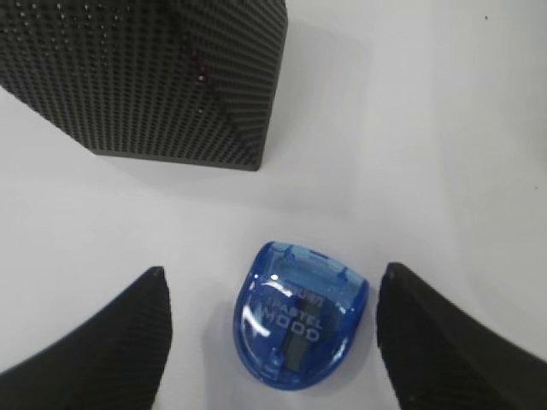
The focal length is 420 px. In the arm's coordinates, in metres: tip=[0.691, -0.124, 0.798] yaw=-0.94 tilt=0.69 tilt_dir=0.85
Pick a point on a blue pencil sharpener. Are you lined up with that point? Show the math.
Blue pencil sharpener: pixel (299, 315)
Spot straight below the gripper: (275, 278)
Error right in the picture ~ 0.007 m
Error up in the picture ~ -0.010 m
Picture right, in the arm's axes = (cos(yaw), sin(yaw)) = (cos(-0.94), sin(-0.94)) = (0.590, -0.808)
Picture up, in the arm's axes = (-sin(yaw), cos(yaw)) = (0.808, 0.590)
Move = error right * picture right + error up * picture up = 0.007 * (0.590, -0.808) + (-0.010) * (0.808, 0.590) = (-0.004, -0.012) m
Goal = tip + move = (0.691, -0.124) + (-0.004, -0.012) = (0.687, -0.136) m
Distance to move = sqrt((-0.004)**2 + (-0.012)**2) = 0.013 m
Lined up (within 0.02 m)? 0.013 < 0.02, so yes
